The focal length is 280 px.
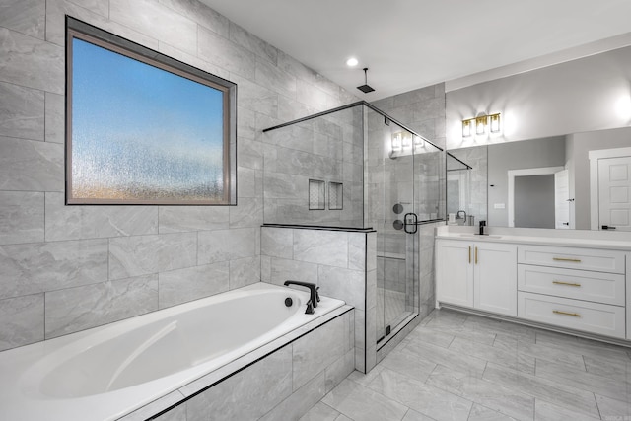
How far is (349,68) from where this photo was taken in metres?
3.32

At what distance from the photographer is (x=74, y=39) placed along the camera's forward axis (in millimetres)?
1680

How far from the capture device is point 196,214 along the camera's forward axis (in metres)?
2.17

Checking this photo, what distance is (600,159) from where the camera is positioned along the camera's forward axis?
2.73 metres

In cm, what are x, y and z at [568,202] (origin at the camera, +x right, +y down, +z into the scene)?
(258, -8, 287)

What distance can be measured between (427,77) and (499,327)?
2956mm

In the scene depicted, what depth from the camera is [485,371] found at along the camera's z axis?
2045 millimetres

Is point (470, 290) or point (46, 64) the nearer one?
point (46, 64)

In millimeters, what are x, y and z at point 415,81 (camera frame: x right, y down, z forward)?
(1298, -1675, 3645)

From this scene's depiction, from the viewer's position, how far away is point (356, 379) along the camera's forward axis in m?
1.96

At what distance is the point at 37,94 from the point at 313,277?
201cm

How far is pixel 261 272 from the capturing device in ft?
8.64

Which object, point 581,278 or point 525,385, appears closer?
point 525,385

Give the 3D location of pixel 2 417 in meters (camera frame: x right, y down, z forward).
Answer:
(-1.02, 0.68, 0.92)

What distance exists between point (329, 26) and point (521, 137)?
96.4 inches

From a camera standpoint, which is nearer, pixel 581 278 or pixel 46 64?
pixel 46 64

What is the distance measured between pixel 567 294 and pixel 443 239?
115 cm

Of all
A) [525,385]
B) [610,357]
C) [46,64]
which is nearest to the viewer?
[46,64]

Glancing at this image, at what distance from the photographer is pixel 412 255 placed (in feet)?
9.48

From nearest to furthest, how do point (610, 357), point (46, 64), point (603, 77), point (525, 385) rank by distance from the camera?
point (46, 64)
point (525, 385)
point (610, 357)
point (603, 77)

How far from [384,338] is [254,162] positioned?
1894 mm

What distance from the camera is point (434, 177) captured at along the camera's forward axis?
343 centimetres

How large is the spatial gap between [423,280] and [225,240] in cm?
210
